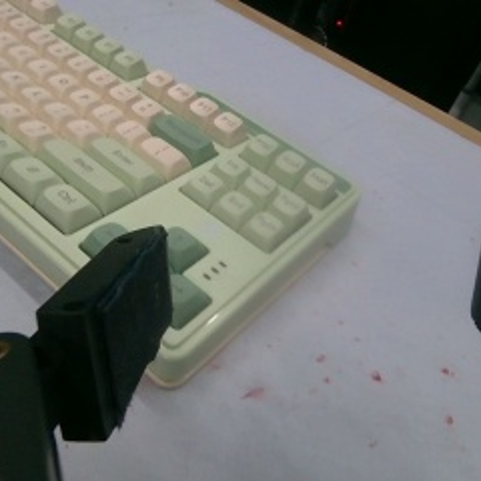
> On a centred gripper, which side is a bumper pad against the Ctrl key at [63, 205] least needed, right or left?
Right
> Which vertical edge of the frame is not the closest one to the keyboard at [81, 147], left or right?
Right
